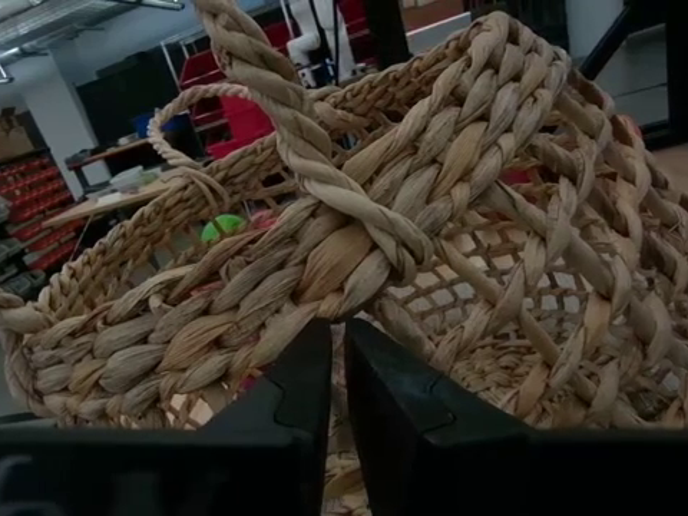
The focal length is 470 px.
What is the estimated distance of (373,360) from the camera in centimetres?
8.3

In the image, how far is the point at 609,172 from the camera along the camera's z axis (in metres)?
0.147

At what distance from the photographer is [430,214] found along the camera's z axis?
116mm

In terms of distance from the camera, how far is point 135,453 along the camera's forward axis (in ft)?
0.105

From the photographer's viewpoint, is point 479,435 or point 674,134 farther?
point 674,134

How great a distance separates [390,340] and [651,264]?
0.093 metres

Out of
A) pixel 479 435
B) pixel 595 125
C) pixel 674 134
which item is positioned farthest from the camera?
pixel 674 134

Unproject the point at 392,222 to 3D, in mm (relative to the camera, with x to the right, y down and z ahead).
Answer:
(11, -8, 108)

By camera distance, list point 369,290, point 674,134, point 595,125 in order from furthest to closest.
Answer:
point 674,134
point 595,125
point 369,290

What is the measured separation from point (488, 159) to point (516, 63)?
33 millimetres

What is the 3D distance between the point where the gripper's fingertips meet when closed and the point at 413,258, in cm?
2.5

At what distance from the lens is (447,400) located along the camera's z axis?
0.068 m

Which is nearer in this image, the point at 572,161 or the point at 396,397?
the point at 396,397

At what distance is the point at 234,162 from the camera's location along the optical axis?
0.274 metres

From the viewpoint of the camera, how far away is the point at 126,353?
0.123 meters

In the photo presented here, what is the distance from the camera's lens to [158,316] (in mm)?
122

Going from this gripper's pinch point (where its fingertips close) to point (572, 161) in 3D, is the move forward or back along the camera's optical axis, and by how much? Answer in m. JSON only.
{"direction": "forward", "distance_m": 0.028}

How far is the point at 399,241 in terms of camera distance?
11.0 cm

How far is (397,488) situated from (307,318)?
0.046m

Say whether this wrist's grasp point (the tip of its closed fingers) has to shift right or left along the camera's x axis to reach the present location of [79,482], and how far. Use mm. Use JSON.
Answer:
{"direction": "left", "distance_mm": 19}

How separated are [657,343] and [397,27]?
626mm

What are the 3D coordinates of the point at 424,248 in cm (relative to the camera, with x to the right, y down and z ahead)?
(1.9, -0.2, 11.1)

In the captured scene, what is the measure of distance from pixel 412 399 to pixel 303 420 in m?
0.017

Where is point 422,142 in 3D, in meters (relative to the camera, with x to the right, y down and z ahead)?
(0.020, -0.029, 0.121)

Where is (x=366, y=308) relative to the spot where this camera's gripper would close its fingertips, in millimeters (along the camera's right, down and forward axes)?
(5, -8, 0)

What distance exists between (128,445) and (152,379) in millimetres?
98
